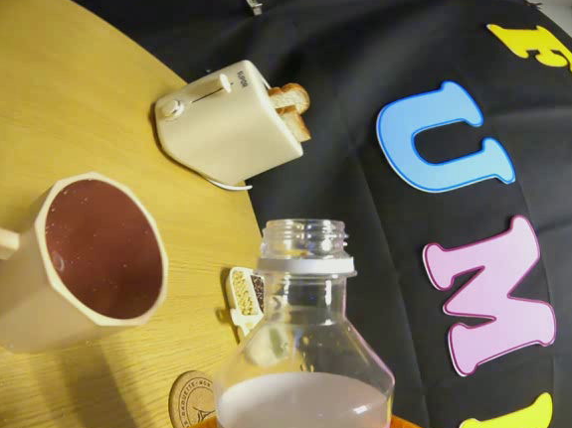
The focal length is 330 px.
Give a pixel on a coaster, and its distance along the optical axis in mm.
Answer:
(191, 399), 209 mm

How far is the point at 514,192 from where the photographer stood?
619 millimetres

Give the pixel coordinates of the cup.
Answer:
[72, 263]

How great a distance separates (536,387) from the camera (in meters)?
0.494

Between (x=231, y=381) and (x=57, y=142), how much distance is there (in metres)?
0.266

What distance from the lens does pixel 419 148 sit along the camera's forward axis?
68.9cm

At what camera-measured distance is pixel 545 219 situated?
58.9 centimetres

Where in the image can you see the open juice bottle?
(303, 406)

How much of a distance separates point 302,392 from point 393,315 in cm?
61.1

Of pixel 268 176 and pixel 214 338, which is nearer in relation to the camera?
pixel 214 338

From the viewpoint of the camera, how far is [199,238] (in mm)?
409

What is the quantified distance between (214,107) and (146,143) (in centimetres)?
9.7

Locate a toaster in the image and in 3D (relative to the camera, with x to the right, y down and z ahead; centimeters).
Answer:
[228,121], at (-7.0, -13.2, 38.3)

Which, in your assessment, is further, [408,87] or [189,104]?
[408,87]

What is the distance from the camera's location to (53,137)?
0.223m

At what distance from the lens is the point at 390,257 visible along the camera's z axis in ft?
2.131

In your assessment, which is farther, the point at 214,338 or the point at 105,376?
the point at 214,338

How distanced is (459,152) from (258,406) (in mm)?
751

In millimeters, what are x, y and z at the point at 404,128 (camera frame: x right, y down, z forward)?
(266, -240, 707)

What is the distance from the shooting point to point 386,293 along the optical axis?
2.079 ft

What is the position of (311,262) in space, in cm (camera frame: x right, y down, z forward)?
(0.8, 1.6, 9.4)
